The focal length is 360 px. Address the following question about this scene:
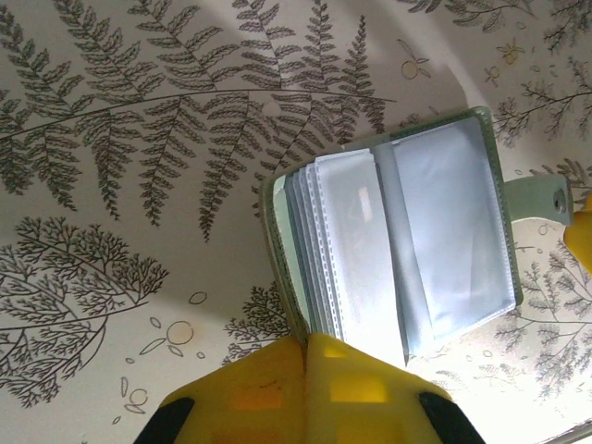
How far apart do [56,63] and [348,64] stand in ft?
0.339

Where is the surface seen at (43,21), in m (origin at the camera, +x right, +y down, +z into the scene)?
(-0.077, -0.061, 0.108)

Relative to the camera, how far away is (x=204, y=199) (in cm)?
13.0

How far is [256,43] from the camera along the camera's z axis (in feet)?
0.436

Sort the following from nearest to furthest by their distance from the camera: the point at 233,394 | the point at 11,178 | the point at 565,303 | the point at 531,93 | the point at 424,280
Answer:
the point at 233,394 < the point at 11,178 < the point at 424,280 < the point at 531,93 < the point at 565,303

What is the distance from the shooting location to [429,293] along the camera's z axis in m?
0.156

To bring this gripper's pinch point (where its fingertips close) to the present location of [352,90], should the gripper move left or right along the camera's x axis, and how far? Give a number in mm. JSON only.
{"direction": "right", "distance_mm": 20}

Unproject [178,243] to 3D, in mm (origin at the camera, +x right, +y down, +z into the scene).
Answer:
(-43, 7, 127)

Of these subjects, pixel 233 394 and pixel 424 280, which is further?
pixel 424 280

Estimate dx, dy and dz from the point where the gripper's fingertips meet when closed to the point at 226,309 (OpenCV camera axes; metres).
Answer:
(-0.029, -0.002, 0.042)

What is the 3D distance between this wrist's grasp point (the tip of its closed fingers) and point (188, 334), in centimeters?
5.6

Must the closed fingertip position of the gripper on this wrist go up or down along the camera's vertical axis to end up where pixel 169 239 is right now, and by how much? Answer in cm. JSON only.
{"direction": "up", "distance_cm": 2.9}

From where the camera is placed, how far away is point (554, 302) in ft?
0.678

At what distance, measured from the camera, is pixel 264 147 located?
13.6 cm

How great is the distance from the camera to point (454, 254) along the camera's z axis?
0.160 metres

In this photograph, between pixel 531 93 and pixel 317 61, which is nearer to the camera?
pixel 317 61

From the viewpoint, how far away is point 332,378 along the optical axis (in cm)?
7.0

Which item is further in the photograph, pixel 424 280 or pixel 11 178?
pixel 424 280

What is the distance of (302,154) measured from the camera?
142 mm

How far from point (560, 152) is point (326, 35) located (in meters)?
0.151

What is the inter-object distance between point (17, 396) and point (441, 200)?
169 mm

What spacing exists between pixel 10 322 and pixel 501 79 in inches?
8.98

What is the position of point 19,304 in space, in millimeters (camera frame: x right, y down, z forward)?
(-87, 26, 111)

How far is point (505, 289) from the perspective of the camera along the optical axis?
0.175 metres

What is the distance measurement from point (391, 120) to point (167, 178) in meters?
0.096

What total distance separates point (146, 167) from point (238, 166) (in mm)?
32

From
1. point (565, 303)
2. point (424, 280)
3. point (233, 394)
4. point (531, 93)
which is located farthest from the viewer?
point (565, 303)
